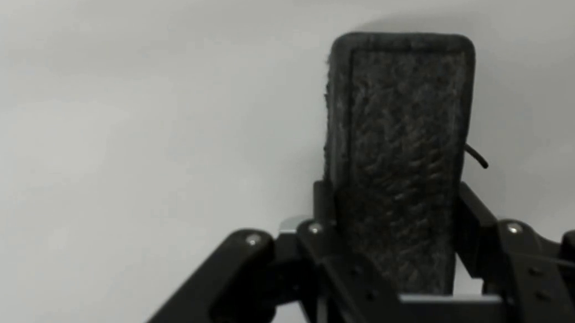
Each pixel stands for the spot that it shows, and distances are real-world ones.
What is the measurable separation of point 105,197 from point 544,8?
21.9cm

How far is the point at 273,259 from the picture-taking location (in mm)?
117

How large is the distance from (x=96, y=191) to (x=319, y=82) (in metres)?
0.115

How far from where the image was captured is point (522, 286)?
87mm

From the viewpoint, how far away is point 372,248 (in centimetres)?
15.3

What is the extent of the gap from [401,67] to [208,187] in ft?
0.350

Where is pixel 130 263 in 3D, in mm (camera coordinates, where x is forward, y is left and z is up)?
(207, 77, -51)

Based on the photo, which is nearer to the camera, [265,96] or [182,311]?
[182,311]

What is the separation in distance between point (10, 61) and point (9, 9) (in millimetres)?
20

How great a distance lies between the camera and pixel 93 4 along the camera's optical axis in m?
0.171

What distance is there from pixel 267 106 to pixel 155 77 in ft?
0.162

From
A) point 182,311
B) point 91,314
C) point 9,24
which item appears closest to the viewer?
point 182,311

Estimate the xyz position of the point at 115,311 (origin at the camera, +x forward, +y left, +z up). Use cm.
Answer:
(21.6, 8.8, -7.7)

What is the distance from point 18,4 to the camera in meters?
0.169

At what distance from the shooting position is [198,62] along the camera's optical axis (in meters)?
0.180

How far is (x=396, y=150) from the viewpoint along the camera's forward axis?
14.5 cm

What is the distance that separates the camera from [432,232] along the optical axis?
0.150 metres

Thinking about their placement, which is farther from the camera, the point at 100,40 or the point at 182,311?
the point at 100,40

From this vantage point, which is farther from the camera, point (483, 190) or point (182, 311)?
point (483, 190)

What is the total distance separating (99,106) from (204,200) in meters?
0.062

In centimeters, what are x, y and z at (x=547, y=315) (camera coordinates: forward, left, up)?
(7.7, -5.1, -3.0)

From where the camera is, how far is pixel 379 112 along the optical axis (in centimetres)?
14.3

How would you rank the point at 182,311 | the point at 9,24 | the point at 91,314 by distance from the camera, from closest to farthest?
the point at 182,311, the point at 9,24, the point at 91,314
